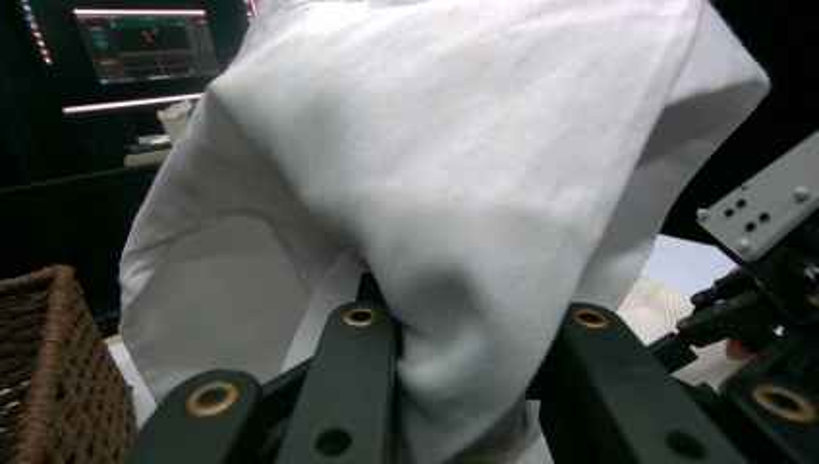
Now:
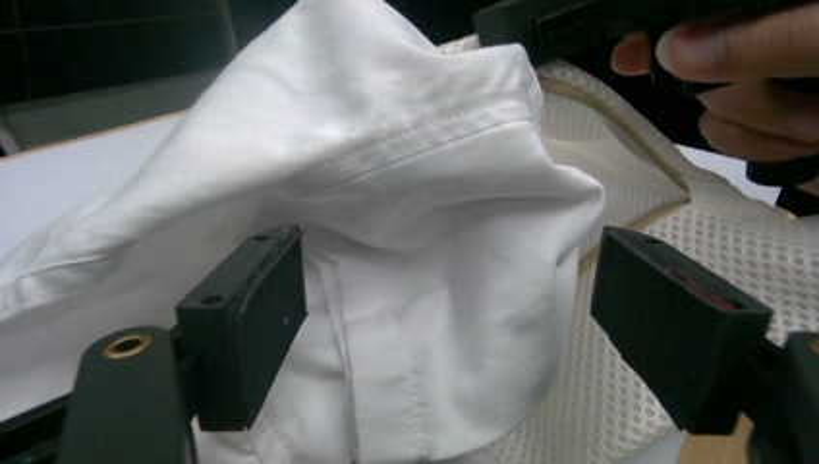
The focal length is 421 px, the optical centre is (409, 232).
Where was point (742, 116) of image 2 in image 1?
out of view
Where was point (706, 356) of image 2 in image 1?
on the gripper
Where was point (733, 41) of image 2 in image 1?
out of view
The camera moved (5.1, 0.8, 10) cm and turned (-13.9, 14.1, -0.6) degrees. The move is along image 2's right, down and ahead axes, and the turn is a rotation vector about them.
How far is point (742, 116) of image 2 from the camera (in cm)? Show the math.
In image 1: out of view, so can't triangulate
Depth ≈ 16.0 cm
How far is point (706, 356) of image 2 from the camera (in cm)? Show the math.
In image 1: it moves with the camera, so can't triangulate
Depth ≈ 6.9 cm
